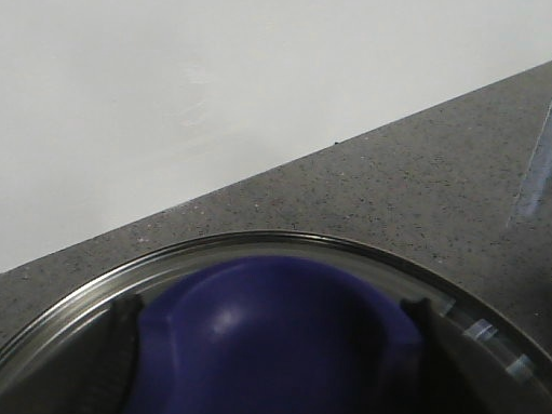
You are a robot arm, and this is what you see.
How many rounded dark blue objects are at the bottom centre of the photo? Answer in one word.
One
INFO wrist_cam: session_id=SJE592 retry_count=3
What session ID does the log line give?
The session ID is SJE592.
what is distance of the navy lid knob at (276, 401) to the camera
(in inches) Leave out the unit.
4.1
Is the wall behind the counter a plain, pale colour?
Yes, the wall is plain and pale.
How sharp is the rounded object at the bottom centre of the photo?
Blurry and out of focus.
